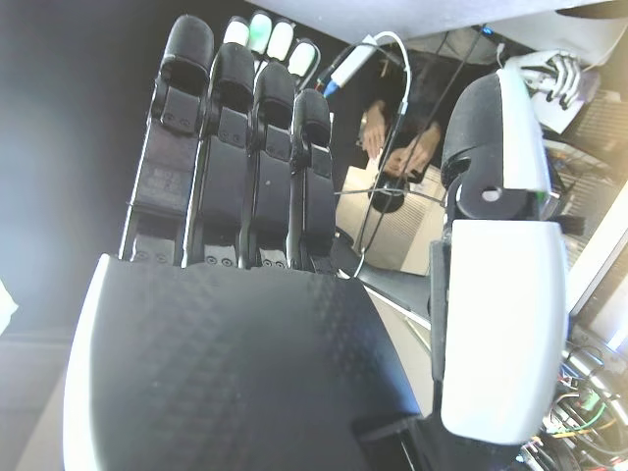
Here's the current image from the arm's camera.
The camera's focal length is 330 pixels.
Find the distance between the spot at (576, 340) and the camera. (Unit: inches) Roughly 17.3 in
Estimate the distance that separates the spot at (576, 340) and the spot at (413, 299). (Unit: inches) Roughly 9.7 in
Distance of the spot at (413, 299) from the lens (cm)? Roughly 60.0 cm
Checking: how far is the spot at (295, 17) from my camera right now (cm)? Roughly 78.0 cm
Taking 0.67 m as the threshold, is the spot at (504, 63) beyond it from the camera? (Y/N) Y
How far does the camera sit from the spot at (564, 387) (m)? Roughly 0.364 m
